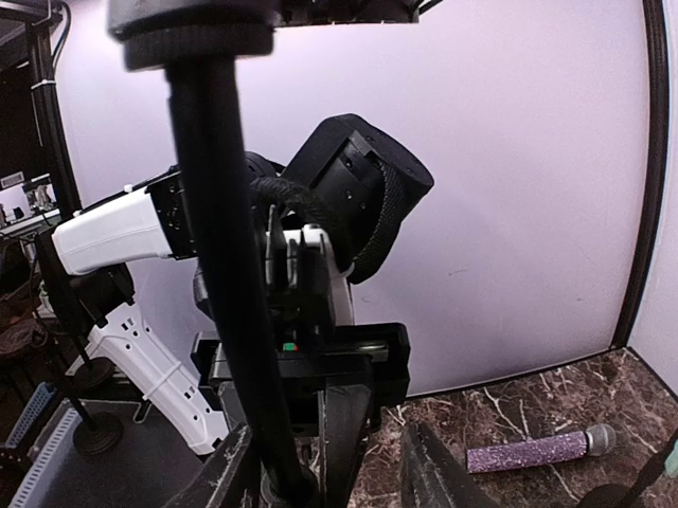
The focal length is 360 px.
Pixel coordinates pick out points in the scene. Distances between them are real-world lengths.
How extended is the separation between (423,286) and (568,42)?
1.508ft

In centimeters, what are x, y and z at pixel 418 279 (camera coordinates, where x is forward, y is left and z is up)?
(55.3, -14.0, -3.9)

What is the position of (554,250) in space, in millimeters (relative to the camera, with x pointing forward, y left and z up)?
(539, -385, 8)

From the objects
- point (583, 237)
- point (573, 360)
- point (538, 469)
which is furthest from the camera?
point (573, 360)

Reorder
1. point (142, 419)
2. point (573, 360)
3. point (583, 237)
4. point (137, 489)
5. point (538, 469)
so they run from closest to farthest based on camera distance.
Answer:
point (538, 469) < point (137, 489) < point (583, 237) < point (142, 419) < point (573, 360)

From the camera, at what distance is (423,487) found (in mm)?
70

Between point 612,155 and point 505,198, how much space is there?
0.772 ft

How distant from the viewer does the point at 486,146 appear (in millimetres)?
475

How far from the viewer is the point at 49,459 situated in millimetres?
466

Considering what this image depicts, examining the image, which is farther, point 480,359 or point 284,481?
point 480,359

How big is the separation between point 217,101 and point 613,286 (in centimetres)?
78.9

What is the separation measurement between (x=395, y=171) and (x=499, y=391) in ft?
1.808

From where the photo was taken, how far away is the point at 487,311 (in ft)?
1.900

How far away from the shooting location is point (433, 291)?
0.562m

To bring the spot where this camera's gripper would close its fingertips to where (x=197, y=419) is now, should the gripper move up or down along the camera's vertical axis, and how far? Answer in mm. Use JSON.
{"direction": "down", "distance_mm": 133}

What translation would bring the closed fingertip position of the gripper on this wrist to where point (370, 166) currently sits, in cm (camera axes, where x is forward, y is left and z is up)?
(8.0, -2.0, 9.5)

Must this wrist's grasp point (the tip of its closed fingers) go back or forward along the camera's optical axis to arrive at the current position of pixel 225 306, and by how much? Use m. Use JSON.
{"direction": "back", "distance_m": 0.035}

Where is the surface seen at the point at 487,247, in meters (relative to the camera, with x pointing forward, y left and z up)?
(0.535, -0.250, 0.012)

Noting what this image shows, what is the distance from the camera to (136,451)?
510 millimetres

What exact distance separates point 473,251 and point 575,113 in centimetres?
28.5

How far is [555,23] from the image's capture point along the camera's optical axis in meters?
0.396

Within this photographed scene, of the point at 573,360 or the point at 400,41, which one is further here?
the point at 573,360

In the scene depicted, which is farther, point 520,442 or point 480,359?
point 480,359

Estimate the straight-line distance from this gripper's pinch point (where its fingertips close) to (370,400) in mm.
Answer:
45

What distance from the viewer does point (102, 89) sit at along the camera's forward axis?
0.426m

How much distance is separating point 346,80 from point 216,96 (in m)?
0.446

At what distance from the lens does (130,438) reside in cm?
53.7
